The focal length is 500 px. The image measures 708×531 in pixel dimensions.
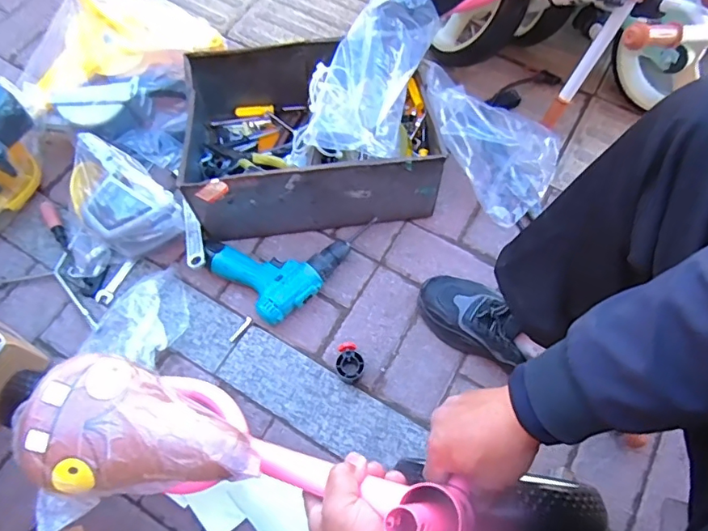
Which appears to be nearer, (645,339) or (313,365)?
(645,339)

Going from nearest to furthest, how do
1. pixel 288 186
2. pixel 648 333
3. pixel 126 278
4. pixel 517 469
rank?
pixel 648 333
pixel 517 469
pixel 288 186
pixel 126 278

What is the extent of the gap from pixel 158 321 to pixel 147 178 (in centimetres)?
22.4

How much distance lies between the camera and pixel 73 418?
434mm

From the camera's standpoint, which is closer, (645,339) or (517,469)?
(645,339)

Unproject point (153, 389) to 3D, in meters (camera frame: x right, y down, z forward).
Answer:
(-0.184, 0.114, 0.460)

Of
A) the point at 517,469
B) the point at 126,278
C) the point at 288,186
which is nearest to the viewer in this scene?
the point at 517,469

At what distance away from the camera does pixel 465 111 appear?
846 millimetres

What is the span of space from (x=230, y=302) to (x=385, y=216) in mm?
300

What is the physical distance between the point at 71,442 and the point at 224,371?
0.36 metres

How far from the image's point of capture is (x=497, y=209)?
0.89 metres

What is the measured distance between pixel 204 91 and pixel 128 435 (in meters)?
0.67

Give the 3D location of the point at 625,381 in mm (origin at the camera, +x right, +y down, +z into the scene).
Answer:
(188, 80, 348)

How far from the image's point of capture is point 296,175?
29.04 inches

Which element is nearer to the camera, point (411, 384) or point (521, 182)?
point (411, 384)

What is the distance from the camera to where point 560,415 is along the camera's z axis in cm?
38.7

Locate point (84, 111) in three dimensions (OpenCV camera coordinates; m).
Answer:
(-0.456, -0.261, 0.851)

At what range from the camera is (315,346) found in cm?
80.8

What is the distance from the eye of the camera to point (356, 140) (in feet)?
2.41

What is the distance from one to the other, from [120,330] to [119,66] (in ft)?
1.53

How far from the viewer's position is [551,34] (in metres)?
1.03

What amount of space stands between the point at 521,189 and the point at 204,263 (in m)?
0.56

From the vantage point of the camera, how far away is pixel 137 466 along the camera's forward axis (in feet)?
1.42
